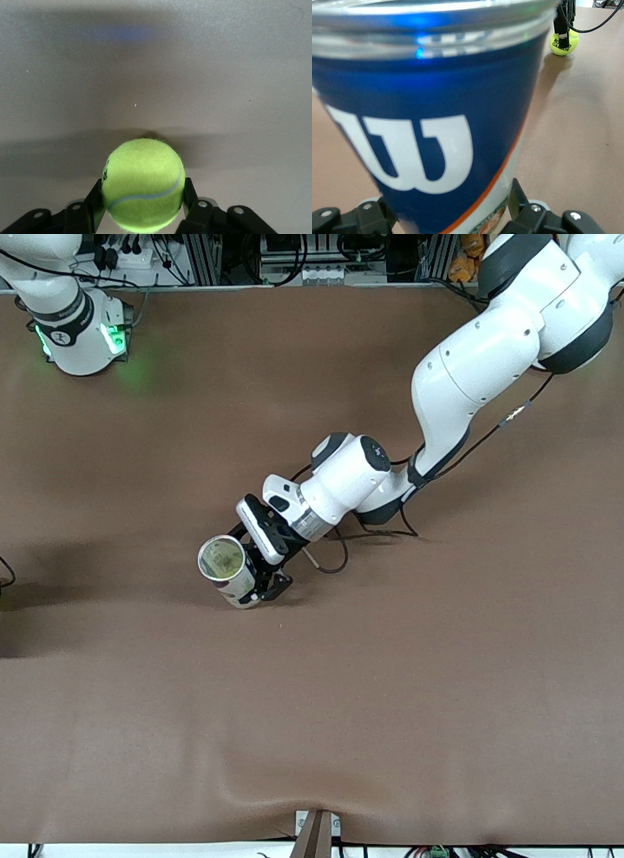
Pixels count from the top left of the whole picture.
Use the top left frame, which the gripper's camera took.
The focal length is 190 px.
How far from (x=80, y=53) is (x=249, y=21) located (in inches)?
4.73

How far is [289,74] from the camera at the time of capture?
0.15 meters

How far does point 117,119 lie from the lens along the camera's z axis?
0.522ft

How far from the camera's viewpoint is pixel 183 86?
14.8 cm

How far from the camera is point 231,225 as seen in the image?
3.94 inches

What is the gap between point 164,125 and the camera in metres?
0.16

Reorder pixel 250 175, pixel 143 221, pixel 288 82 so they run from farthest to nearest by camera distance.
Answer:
pixel 250 175, pixel 288 82, pixel 143 221

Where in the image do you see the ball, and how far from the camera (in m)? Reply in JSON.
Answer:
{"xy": [142, 183], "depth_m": 0.122}

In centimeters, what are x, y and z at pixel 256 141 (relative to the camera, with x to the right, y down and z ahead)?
(9.2, 2.2, 17.4)

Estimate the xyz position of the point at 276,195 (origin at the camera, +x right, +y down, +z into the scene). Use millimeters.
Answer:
(133, 87, 208)

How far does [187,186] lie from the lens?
5.48 inches

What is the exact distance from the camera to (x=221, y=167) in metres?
0.19

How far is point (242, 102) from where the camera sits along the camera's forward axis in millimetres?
156

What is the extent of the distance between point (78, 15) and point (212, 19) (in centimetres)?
9.0

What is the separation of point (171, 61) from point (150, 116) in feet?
0.16

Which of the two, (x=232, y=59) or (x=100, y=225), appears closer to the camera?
(x=232, y=59)

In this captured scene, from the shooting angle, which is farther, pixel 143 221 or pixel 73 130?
pixel 73 130

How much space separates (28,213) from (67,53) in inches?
4.08
